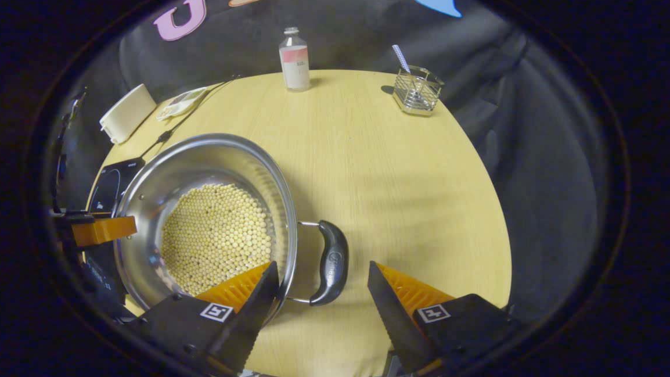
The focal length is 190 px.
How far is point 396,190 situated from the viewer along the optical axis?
254 millimetres

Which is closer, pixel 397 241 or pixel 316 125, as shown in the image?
pixel 397 241

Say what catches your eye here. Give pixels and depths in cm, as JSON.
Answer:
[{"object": "yellow wood-grain tabletop", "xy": [396, 180], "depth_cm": 26.3}]

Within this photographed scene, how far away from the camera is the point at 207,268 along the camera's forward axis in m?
0.179

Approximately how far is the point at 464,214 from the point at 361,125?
248 millimetres

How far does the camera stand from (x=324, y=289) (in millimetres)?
125

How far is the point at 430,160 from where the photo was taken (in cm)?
29.0

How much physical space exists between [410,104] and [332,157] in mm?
231

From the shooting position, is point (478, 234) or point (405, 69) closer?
point (478, 234)

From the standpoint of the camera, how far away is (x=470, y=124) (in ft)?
2.103

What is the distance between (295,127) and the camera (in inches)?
12.54

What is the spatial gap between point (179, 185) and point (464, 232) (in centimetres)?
44.1

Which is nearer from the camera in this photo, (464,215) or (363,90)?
(464,215)

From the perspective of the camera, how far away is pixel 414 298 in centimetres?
8.4

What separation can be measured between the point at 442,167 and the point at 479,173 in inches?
3.73

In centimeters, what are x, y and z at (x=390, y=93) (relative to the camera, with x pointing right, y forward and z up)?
(14.6, 41.2, 28.0)

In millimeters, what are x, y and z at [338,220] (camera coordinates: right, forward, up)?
(4, 226, -45)

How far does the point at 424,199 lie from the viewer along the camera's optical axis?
0.248 metres
